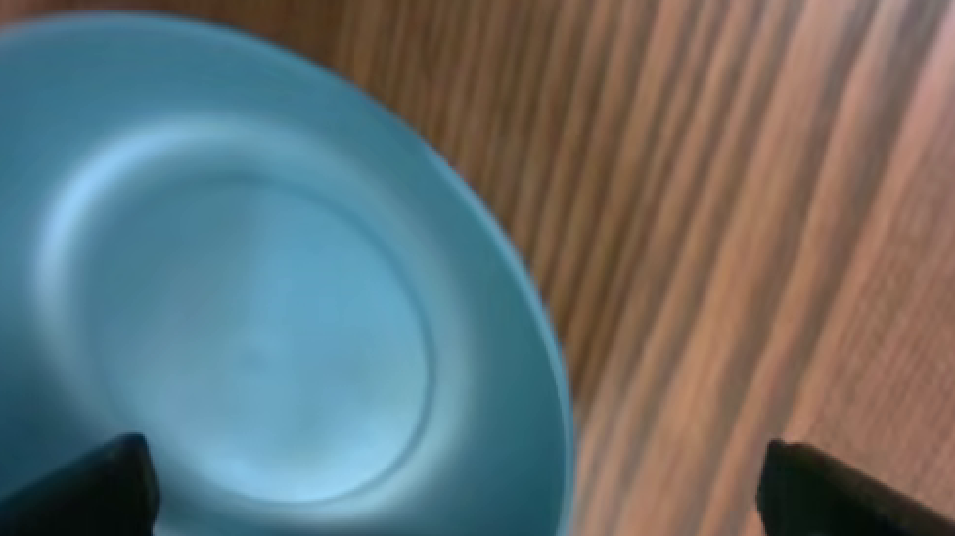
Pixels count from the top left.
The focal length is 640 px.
fingertips to the light blue bowl near (181, 257)	13.6cm
